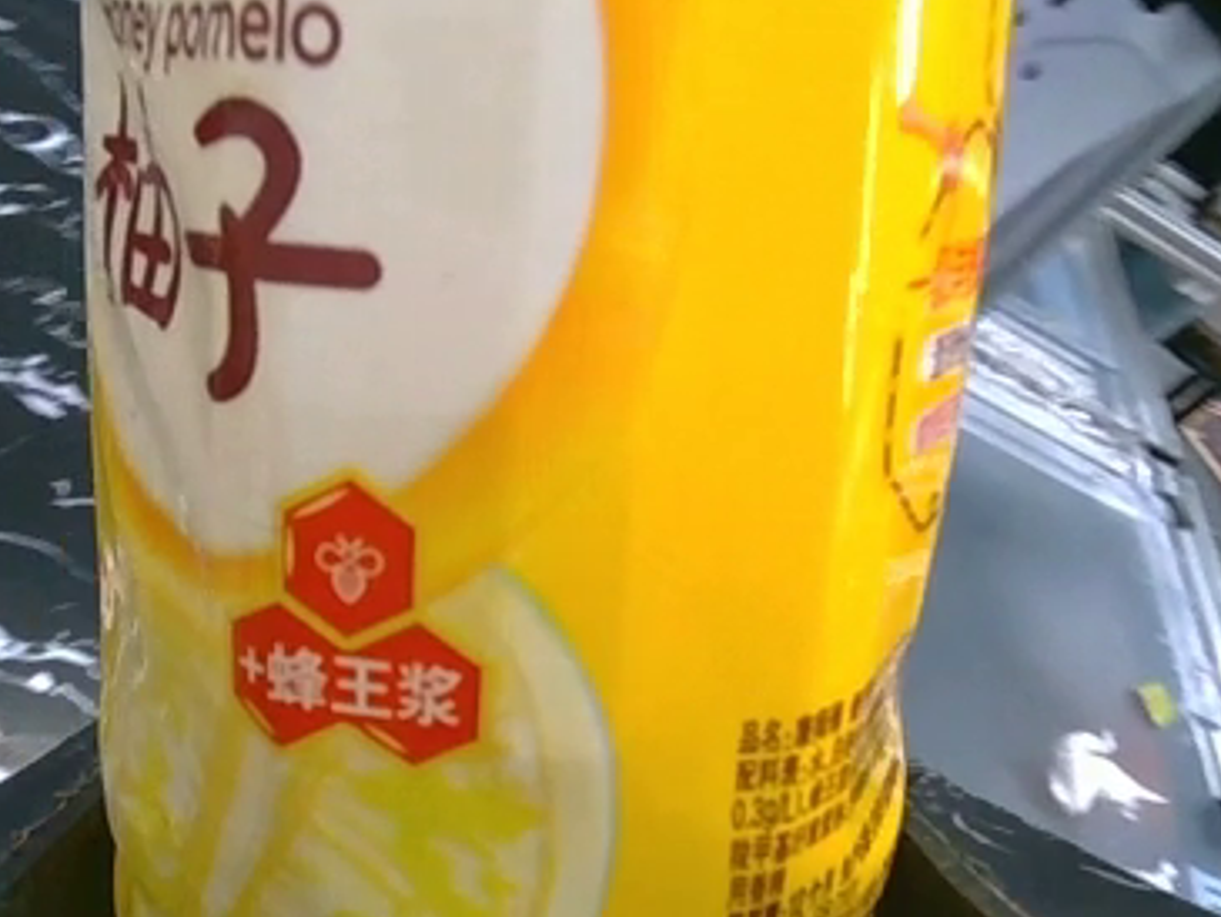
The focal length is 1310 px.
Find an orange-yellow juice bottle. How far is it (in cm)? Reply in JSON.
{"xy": [543, 75], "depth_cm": 6.3}
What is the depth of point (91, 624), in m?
0.485
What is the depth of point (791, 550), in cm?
7.1
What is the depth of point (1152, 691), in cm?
81.2
